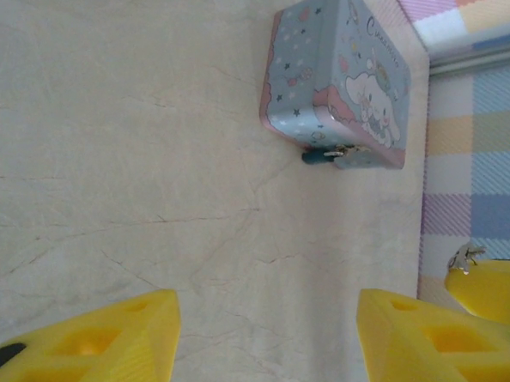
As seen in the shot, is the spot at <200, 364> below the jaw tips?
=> Yes.
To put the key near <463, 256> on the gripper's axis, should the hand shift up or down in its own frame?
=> Move the gripper down.
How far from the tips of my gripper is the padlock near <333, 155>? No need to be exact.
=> About 27 cm straight-line.
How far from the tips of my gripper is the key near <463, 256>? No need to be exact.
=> About 13 cm straight-line.
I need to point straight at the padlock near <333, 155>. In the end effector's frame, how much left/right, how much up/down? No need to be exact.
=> Go 7 cm right and 6 cm down.
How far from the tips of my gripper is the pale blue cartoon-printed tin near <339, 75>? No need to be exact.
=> About 22 cm straight-line.
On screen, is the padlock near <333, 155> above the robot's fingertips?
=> Yes.
